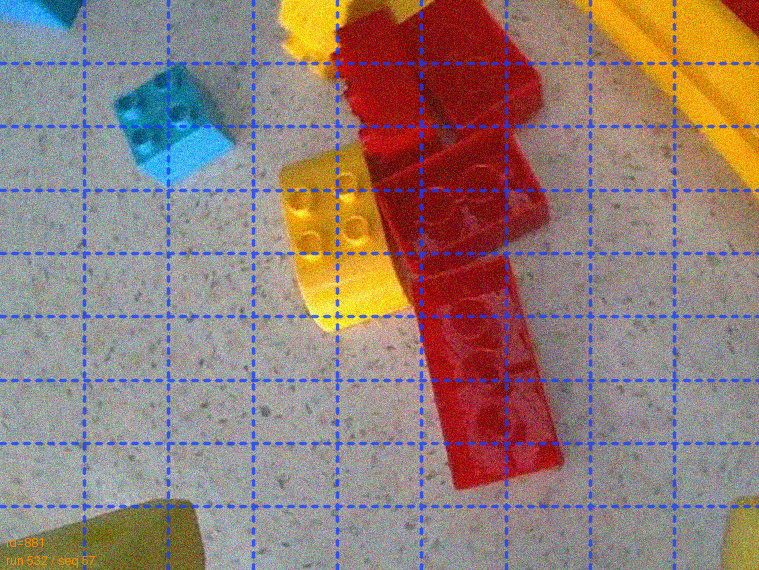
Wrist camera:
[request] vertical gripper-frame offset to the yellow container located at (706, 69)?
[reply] 4.2 centimeters up
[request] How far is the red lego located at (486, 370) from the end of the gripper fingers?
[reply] 10.4 centimeters
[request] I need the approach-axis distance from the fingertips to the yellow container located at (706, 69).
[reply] 13.0 centimeters
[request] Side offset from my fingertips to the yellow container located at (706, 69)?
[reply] 7.1 centimeters right
